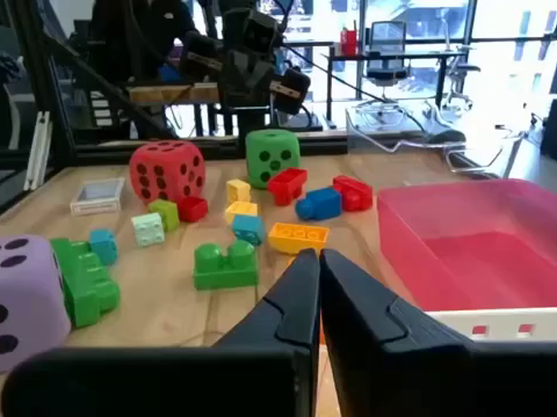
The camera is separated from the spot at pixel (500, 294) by 35.0 cm.
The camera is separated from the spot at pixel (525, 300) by 34.0 cm.
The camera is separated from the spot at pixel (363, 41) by 401.2 cm.
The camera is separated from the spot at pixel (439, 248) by 42.8 cm.
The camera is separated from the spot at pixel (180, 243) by 45.7 cm.
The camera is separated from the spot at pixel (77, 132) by 74.7 cm.
